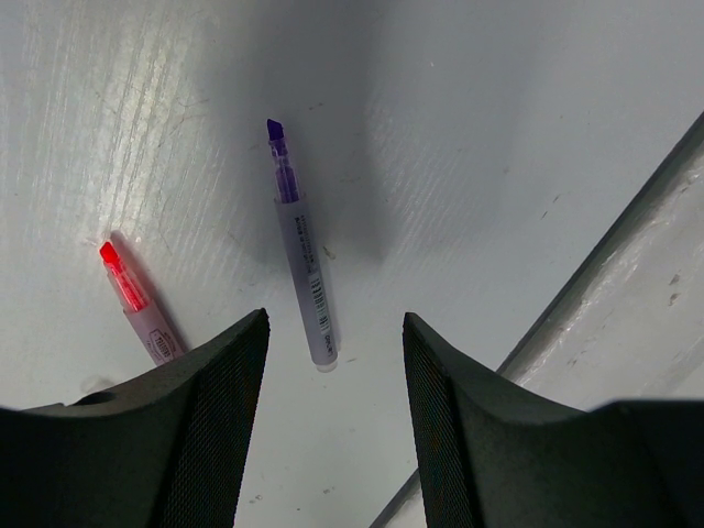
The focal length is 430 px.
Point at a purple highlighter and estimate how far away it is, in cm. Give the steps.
Position in the image: (292, 208)
Edge pixels: (286, 248), (314, 242)
Span in pixels = sqrt((314 - 286)^2 + (248 - 242)^2) = 29 px
Actual span ≈ 1.0 cm
Distance from the camera = focal length * actual span / span in pixels = 430 * 1.0 / 29 = 14.8 cm
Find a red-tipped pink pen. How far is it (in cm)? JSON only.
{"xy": [143, 314], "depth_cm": 15.9}
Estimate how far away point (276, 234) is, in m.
0.158
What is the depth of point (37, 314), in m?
0.159
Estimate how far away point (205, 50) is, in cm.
12.3
